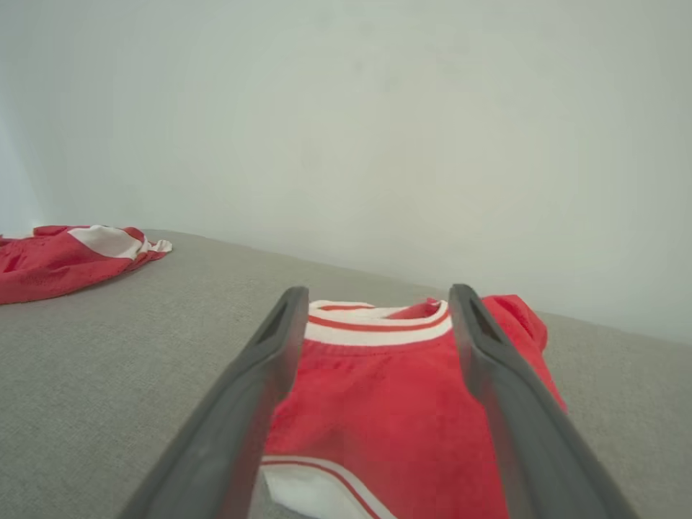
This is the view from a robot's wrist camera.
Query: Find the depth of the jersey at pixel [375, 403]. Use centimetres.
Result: 15.3 centimeters
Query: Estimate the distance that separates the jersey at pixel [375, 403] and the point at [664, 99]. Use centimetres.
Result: 48.0 centimeters
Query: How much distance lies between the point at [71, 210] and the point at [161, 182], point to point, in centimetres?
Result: 35.8 centimeters
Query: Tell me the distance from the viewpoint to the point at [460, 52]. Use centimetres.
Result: 45.1 centimeters
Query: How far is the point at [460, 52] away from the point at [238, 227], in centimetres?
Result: 49.5 centimeters
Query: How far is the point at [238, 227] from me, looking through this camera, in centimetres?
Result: 72.9 centimeters
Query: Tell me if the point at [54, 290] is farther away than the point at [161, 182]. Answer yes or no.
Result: no
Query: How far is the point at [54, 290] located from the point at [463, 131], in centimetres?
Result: 51.7 centimeters
